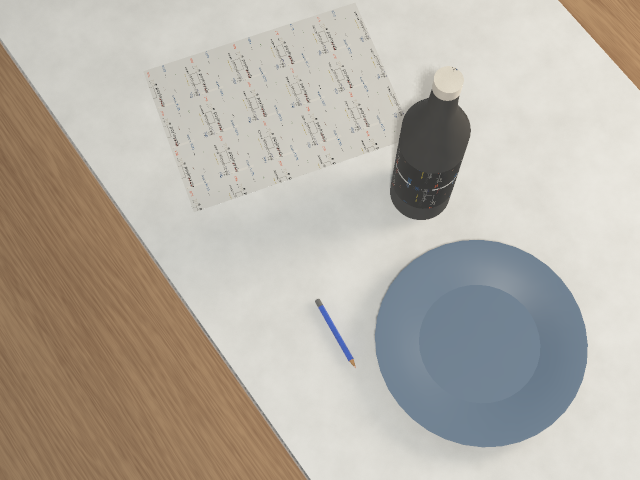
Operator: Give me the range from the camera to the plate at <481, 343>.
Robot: 1.30 m
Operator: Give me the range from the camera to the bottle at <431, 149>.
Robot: 1.16 m
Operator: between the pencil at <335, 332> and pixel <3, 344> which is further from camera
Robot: pixel <3, 344>
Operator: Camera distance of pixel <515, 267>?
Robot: 1.32 m
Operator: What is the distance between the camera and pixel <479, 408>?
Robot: 1.27 m
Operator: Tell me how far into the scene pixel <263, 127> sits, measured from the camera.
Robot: 1.39 m
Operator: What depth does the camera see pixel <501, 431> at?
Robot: 1.25 m
